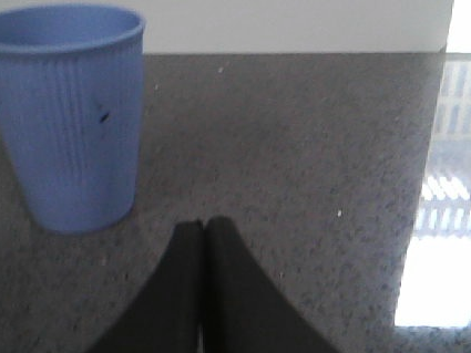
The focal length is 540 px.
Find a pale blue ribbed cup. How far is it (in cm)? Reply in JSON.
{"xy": [59, 65], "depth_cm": 22.3}
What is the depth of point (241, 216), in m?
0.295
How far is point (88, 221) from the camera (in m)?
0.274
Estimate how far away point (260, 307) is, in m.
0.075
